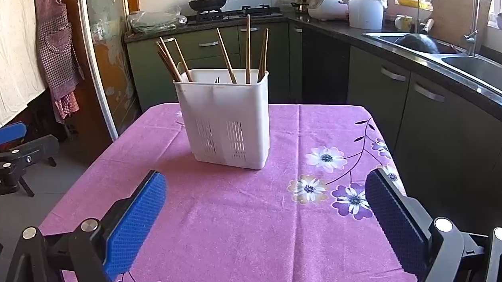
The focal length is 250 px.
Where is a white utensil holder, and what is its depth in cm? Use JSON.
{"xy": [225, 117], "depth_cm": 36.8}
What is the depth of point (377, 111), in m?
0.936
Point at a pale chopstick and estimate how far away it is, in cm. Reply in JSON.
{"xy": [188, 72], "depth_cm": 39.7}
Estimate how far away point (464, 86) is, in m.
0.483
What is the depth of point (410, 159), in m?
0.753
